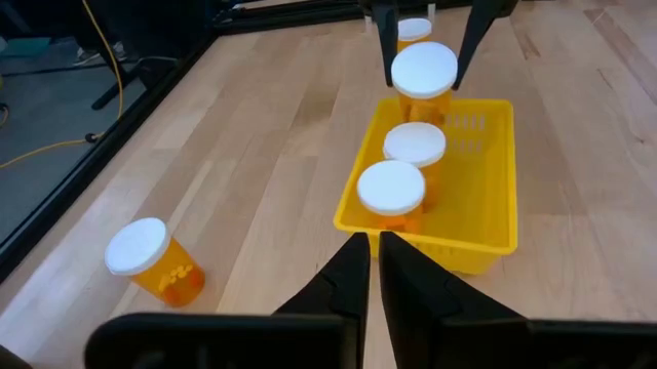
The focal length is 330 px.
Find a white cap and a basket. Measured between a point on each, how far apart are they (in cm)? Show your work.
White cap: at (391, 180), depth ≈ 22.5 cm
Basket: at (468, 186), depth ≈ 29.0 cm
Offset in the image plane ≈ 7.9 cm
Depth offset = 29.0 - 22.5 = 6.5 cm
Distance = sqrt(offset in the image plane^2 + depth offset^2) = sqrt(7.9^2 + 6.5^2) = 10.2 cm
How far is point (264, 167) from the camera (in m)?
0.357
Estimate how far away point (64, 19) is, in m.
2.912
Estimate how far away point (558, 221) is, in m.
0.253
